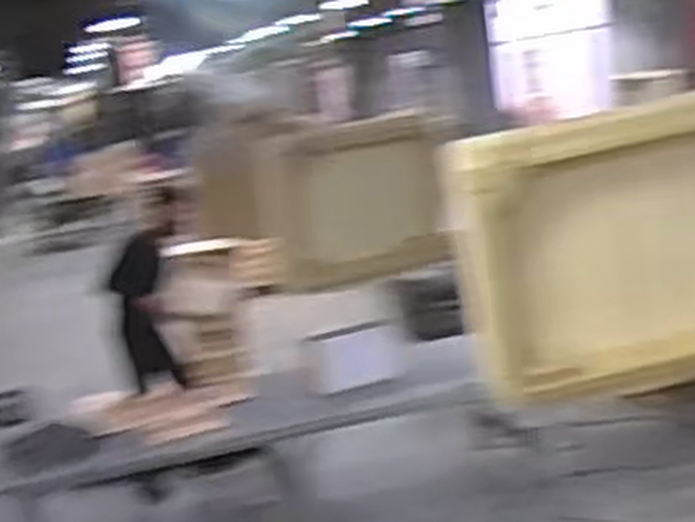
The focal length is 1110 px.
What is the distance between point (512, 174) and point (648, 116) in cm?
19.4

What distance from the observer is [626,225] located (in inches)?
59.74

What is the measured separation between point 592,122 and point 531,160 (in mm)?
98

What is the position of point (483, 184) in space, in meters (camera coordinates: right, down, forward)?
(0.183, -0.103, 1.479)

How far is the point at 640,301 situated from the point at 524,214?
20.9cm

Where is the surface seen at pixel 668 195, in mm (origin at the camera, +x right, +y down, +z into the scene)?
(441, -90, 1513)

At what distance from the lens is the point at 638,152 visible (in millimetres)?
1492

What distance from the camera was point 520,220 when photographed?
149.8 centimetres

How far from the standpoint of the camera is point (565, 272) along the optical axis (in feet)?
5.020

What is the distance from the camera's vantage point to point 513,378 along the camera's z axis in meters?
1.546

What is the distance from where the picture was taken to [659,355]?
1.562 metres

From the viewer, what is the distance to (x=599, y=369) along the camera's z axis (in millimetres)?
1565

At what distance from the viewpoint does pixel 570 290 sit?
5.026ft

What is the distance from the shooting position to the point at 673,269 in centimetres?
153.3

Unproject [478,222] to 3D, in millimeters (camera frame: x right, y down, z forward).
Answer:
(179, -53, 1500)
